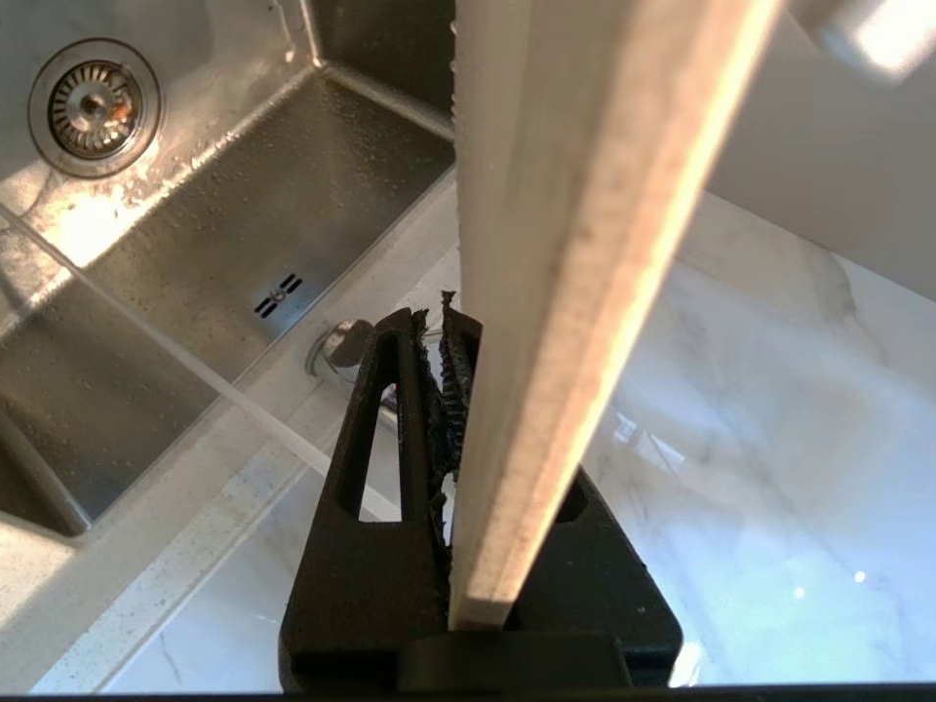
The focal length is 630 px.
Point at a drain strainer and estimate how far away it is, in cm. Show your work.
Location: (97, 91)
Edges: (94, 40), (94, 176)
Apparent size = 176 − 40 = 136 px
Real size ≈ 11.1 cm
Depth = focal length × real size / apparent size = 630 × 11.1 / 136 = 51.4 cm
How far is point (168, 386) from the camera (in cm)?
53.0
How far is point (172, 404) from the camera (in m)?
0.523
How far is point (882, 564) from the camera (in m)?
0.503
